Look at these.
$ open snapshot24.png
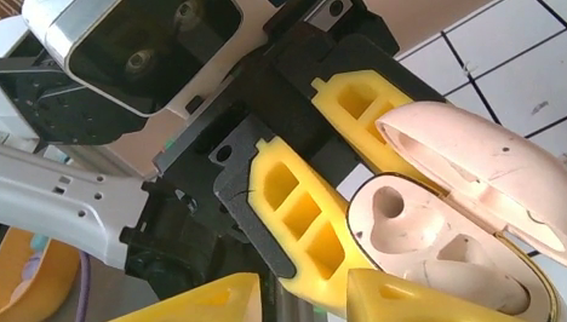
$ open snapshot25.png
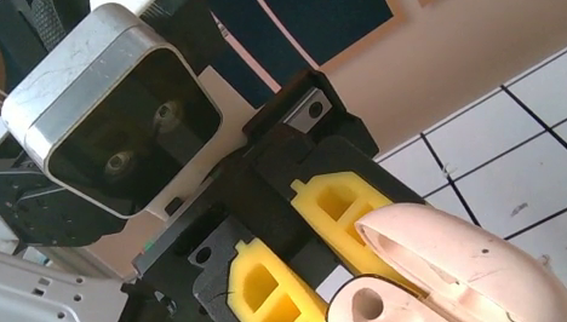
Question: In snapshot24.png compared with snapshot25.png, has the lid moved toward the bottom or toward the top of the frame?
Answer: toward the top

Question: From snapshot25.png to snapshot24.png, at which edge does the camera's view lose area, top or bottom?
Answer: top

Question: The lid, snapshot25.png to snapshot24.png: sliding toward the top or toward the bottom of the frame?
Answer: toward the top

